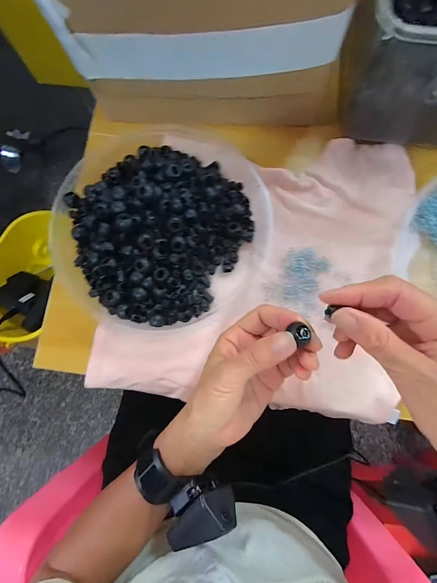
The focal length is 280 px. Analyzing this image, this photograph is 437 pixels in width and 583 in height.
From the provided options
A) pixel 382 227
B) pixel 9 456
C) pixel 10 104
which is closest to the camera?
pixel 382 227

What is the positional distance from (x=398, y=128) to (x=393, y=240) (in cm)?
13.7

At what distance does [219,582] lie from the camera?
208 mm

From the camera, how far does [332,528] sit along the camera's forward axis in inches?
14.76

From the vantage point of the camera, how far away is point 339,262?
1.053 feet

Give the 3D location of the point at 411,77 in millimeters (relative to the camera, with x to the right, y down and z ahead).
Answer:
(188, -208, 268)

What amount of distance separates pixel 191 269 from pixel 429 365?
0.223m

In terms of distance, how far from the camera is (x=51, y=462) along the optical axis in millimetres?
764

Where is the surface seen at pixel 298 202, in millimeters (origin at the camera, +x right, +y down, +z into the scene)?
(96, -107, 332)

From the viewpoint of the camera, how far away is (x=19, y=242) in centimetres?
52.0

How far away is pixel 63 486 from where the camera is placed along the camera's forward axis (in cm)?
38.4

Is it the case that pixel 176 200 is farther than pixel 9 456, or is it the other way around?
pixel 9 456

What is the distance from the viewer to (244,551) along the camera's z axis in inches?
10.42

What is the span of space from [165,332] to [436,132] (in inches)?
15.47

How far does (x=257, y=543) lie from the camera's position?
0.271 meters

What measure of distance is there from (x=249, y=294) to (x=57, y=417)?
76.9 centimetres

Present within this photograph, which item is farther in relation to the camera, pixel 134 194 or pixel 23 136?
pixel 23 136

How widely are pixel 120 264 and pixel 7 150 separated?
3.417ft

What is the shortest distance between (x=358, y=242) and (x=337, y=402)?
0.596 ft

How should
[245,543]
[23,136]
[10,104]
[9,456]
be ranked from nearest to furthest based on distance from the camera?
[245,543]
[9,456]
[23,136]
[10,104]

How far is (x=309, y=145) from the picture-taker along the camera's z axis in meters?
0.366

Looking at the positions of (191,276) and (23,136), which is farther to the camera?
(23,136)

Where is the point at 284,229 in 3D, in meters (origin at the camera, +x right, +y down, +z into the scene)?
(0.078, -0.073, 0.326)
